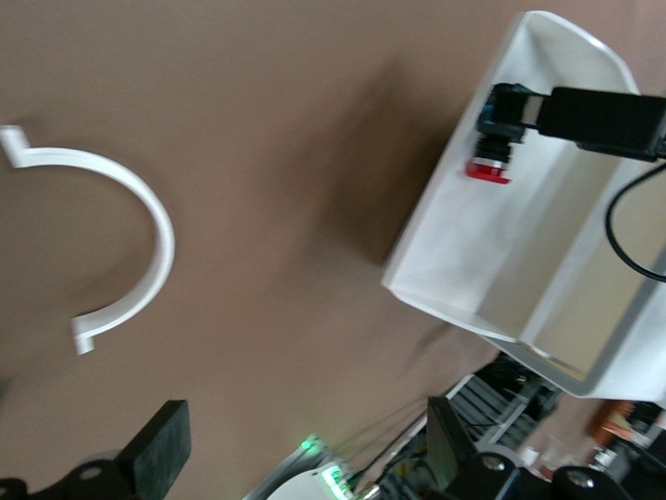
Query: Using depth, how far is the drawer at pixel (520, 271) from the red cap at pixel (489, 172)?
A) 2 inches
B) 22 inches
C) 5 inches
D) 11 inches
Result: C
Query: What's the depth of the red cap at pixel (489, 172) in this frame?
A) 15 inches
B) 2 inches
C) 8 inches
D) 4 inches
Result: A
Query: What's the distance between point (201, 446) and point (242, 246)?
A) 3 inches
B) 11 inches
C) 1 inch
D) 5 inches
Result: B
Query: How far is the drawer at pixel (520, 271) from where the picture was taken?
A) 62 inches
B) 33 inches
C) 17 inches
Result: C
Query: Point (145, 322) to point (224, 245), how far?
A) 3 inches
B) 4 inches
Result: B
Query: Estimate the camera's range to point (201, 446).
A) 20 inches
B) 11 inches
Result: A
